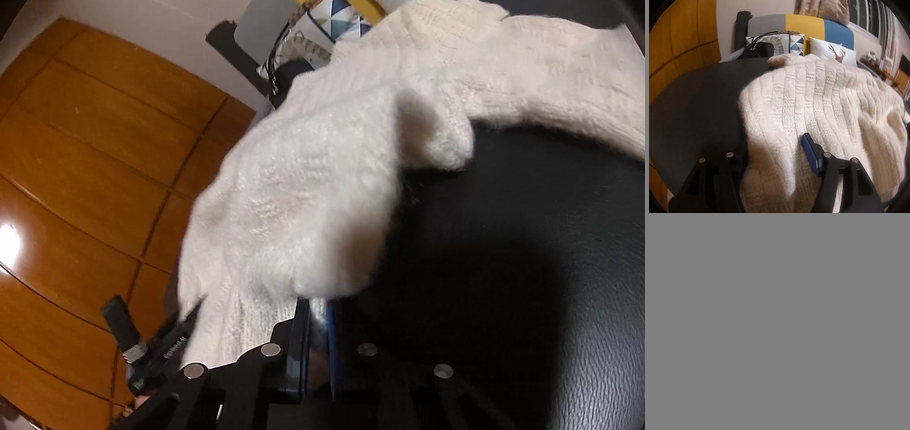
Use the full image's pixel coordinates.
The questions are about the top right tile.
### What's the 3D distance the black handbag seen at (759, 50) to the black table seen at (694, 105)? Use inches.
Just about 25.2 inches.

### The black table seen at (694, 105) or the black handbag seen at (759, 50): which one is nearer the camera?
Looks like the black table.

### Which is the closer of the two, the deer cushion seen at (836, 49) or the surface at (761, 114)?
The surface at (761, 114), it seems.

### At what distance from the camera does the surface at (766, 180) appear? Use inches.
The depth is 2.9 inches.

### distance the surface at (747, 61) and the deer cushion seen at (836, 49)
Use inches.
It's about 30.3 inches.

### What distance separates the surface at (826, 119) from the surface at (766, 180)? Use inches.
Close to 4.3 inches.

### Find the distance between the surface at (724, 138) and the camera. Use inches.
Its depth is about 5.5 inches.

### The surface at (781, 167) is how far from the camera? Use inches.
3.0 inches.

